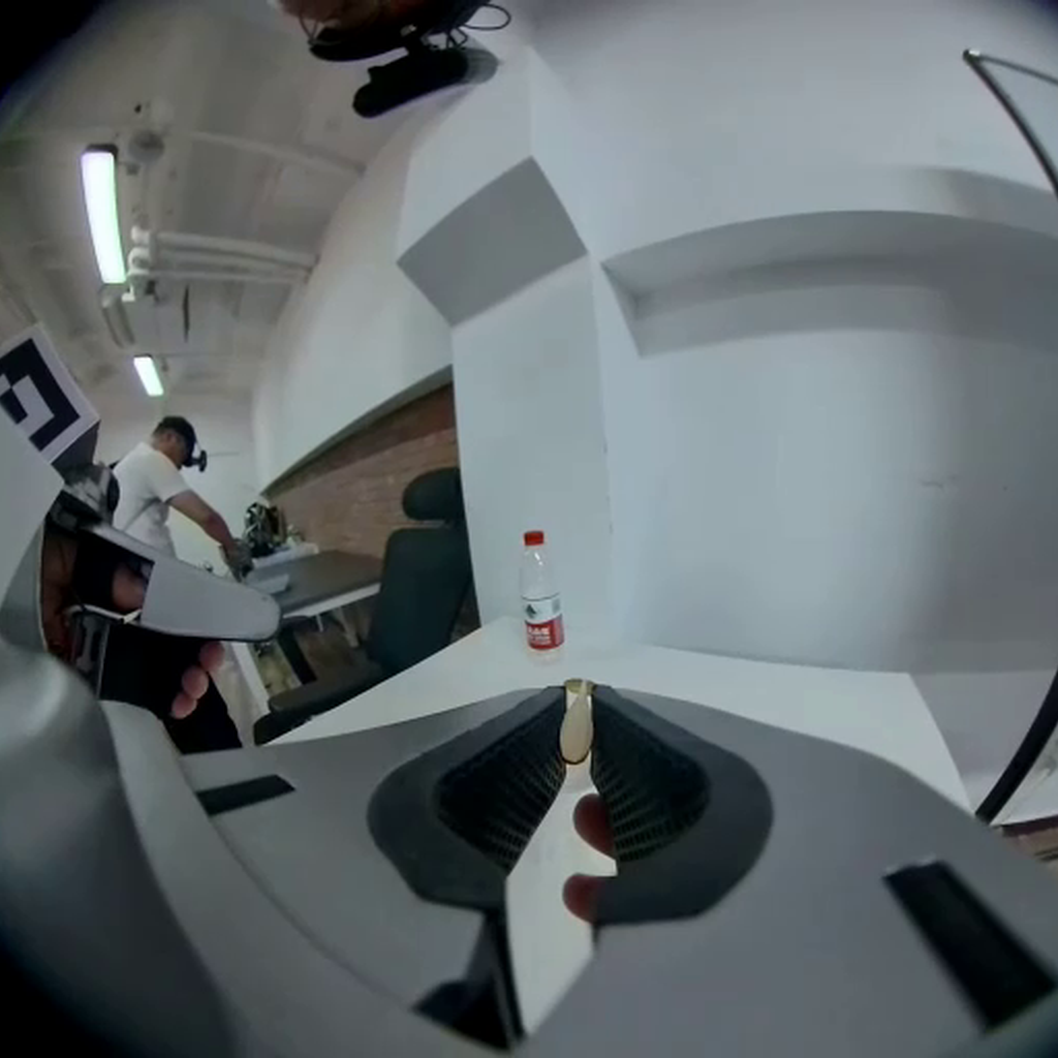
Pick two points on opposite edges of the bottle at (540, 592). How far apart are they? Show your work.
Physical span ≈ 20.3 cm
Opposite edges: (533, 531), (548, 660)
Apparent span = √((548 − 533)² + (660 − 531)²) = 130 px
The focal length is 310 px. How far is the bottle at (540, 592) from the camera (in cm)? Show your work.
Distance from the camera = focal length × physical span ÷ apparent span = 310 × 20.3 ÷ 130 = 48.4 cm
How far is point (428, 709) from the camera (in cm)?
37.7
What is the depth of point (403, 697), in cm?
39.9
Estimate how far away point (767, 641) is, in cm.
57.6
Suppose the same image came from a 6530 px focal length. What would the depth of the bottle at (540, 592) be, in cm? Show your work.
Distance from the camera = focal length × physical span ÷ apparent span = 6530 × 20.3 ÷ 130 = 1019.7 cm
